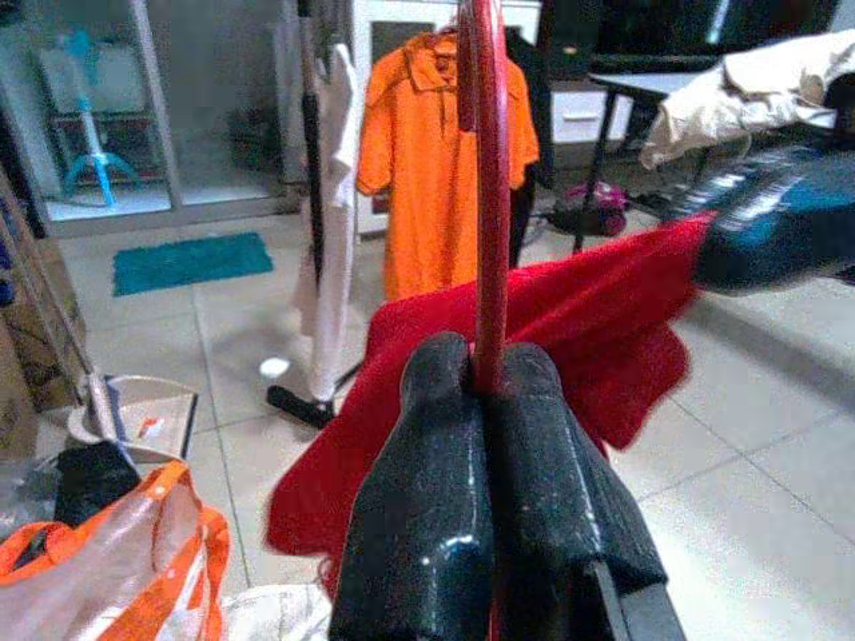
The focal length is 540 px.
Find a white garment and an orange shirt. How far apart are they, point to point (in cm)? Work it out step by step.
White garment: at (325, 307), depth ≈ 104.0 cm
Orange shirt: at (417, 152), depth ≈ 129.9 cm
Gap across the image ≈ 41.5 cm
Depth gap = 129.9 − 104.0 = 25.9 cm
Distance = √(gap across the image² + depth gap²) = √(41.5² + 25.9²) = 48.9 cm
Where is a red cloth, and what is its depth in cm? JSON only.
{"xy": [597, 307], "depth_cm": 12.5}
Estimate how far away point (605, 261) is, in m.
0.128
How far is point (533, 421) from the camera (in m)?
0.070
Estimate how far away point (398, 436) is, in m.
0.070
